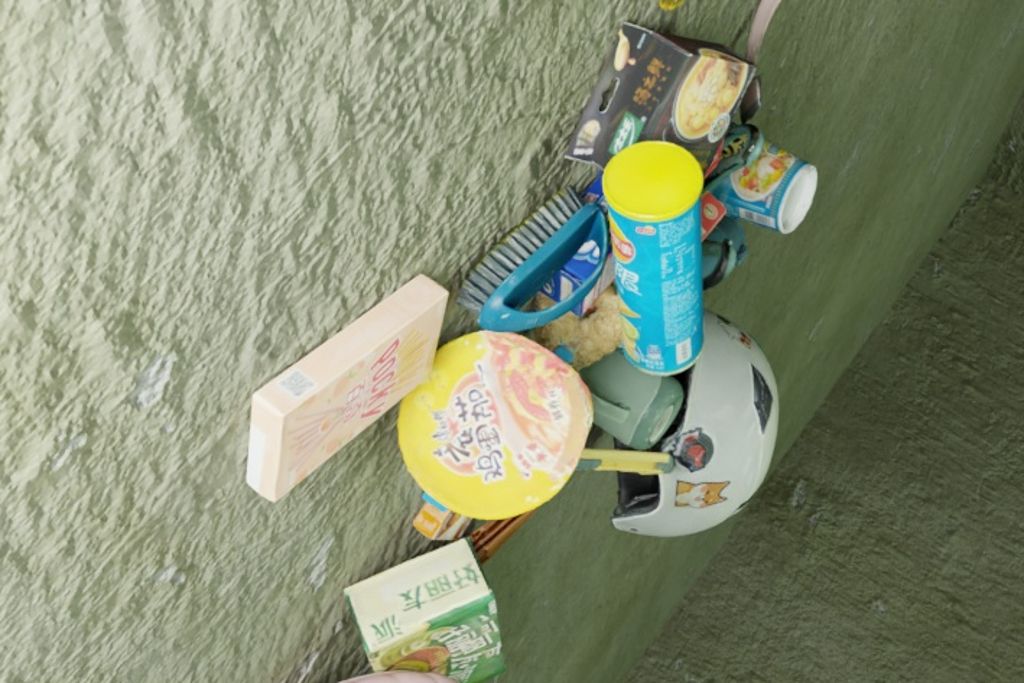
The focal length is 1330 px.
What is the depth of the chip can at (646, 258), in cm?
101.2
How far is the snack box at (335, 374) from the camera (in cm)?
85.7
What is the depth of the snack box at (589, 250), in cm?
109.9
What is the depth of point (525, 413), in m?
1.101
